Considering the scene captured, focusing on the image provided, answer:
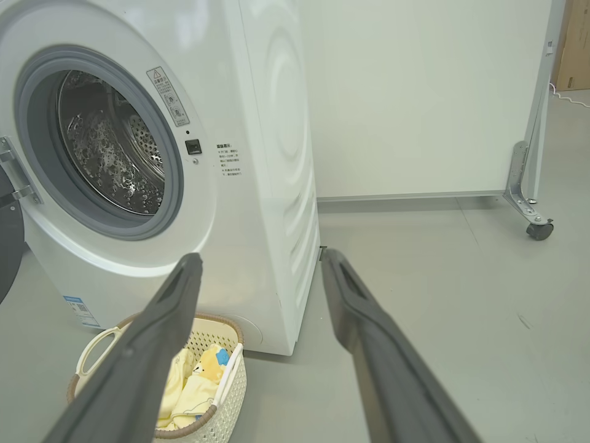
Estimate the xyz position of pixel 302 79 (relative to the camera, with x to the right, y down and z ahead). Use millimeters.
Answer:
(13, -300, 651)

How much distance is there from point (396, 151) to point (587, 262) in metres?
0.570

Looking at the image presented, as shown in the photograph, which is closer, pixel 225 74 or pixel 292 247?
pixel 225 74

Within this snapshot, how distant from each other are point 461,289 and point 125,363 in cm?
86.7

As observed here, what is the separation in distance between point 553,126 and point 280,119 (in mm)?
1846

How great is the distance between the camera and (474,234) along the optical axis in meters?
0.990

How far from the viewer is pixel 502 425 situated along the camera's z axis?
0.519m

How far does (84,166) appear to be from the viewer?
1.834 ft

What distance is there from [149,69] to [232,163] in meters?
0.169

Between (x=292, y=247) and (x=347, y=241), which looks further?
(x=347, y=241)

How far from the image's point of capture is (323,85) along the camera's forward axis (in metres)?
0.967

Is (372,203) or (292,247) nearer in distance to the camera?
(292,247)

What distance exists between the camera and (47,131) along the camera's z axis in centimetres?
50.8

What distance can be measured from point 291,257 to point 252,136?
10.86 inches

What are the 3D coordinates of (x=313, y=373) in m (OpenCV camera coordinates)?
(0.036, 0.307, 0.627)

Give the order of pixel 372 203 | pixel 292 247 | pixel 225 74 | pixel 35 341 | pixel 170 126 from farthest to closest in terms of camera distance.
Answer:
pixel 372 203, pixel 35 341, pixel 292 247, pixel 170 126, pixel 225 74

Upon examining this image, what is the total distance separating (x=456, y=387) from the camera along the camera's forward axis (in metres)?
0.577

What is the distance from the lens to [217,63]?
361 millimetres

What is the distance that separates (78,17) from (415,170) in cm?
98.5

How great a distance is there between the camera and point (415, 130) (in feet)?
3.300

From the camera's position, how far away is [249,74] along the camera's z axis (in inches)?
15.55

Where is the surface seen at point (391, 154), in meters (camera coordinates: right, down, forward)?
(0.315, -0.223, 1.052)

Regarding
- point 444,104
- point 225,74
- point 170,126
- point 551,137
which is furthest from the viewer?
point 551,137
